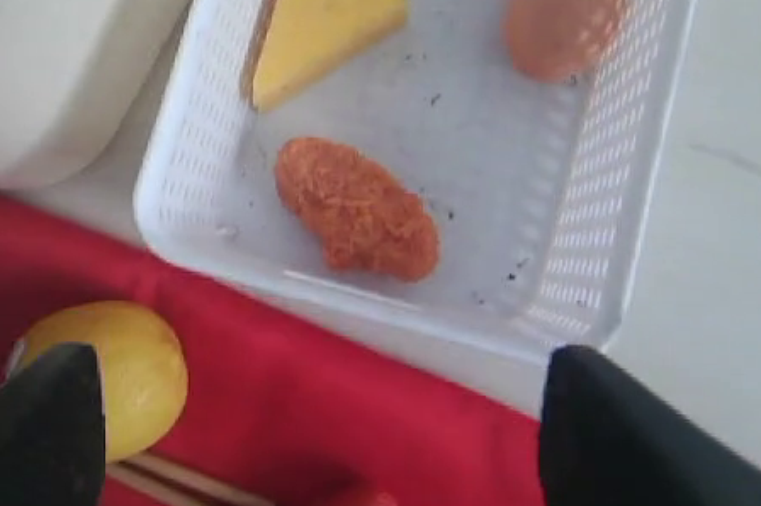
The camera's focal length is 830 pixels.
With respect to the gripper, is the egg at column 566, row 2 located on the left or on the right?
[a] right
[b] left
a
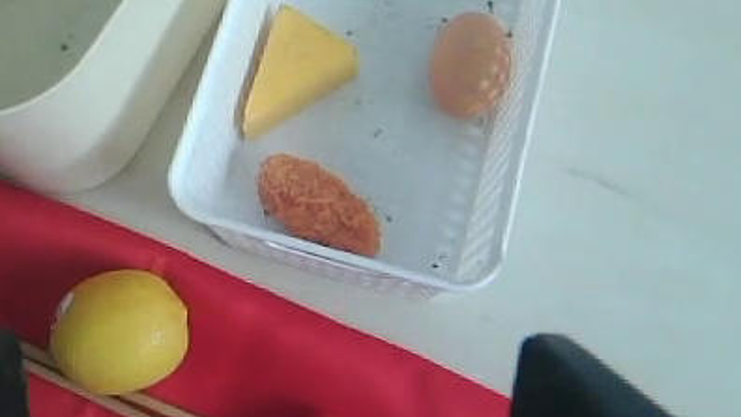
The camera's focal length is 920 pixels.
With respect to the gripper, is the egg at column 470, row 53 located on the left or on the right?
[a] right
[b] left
a
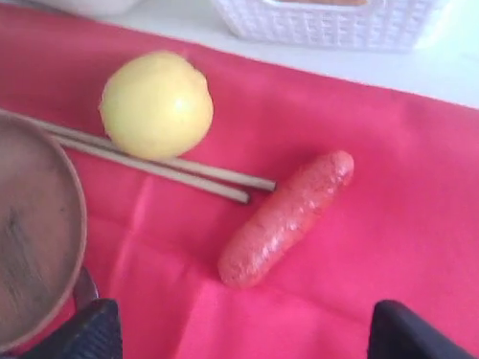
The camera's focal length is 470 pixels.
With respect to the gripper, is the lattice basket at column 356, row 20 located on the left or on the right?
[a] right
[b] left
a
